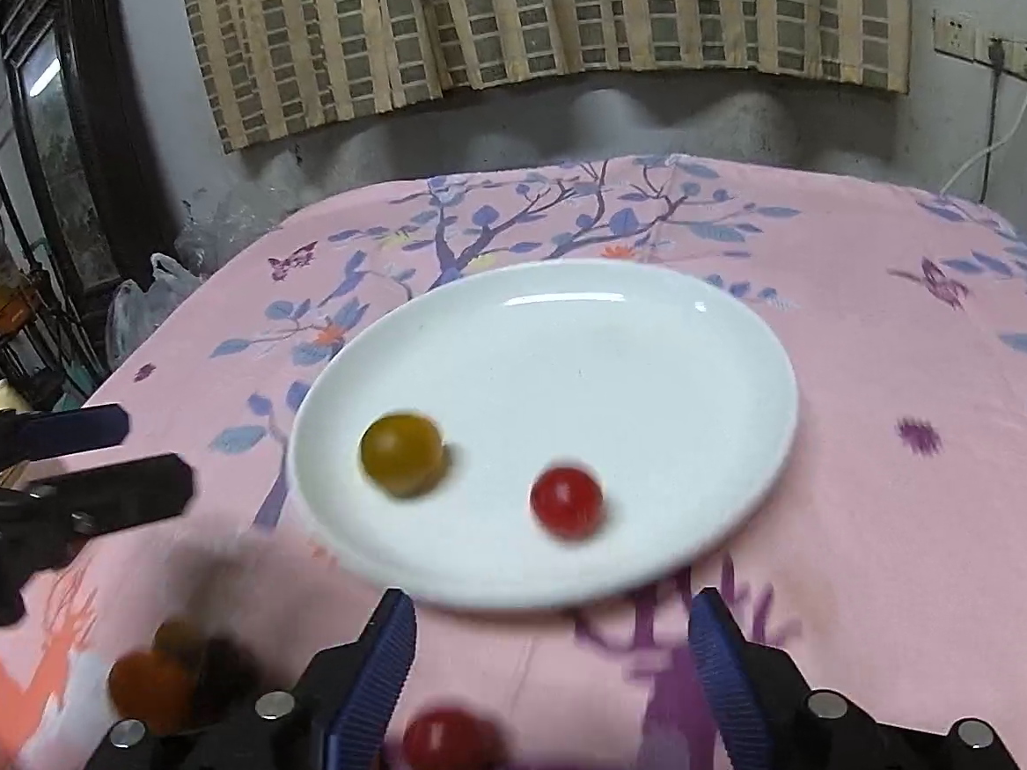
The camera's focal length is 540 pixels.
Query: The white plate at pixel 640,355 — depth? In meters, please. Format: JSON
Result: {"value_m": 0.306}
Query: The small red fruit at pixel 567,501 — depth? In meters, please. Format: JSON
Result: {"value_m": 0.209}
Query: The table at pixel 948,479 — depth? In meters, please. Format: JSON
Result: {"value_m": 0.213}
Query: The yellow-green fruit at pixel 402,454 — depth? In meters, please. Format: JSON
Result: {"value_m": 0.231}
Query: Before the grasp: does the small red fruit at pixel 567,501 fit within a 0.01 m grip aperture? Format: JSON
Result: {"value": false}
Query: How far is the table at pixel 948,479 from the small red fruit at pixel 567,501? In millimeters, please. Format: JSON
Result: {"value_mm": 186}
